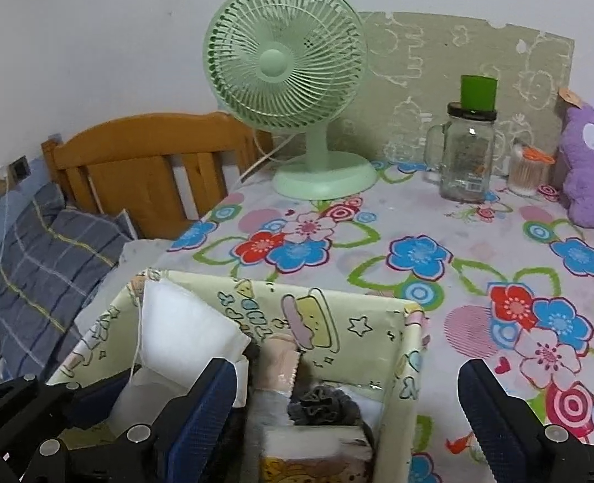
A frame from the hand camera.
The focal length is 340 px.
- I need to know: is the point at (360, 244) over 530mm from the camera?
a: No
b: Yes
- a
- Camera-to-point at (194, 287) range?
a: 24mm
b: 217mm
c: 104mm
d: 49mm
- b
- What's the depth to the point at (546, 245)?
a: 159mm
b: 348mm
c: 73mm
- b
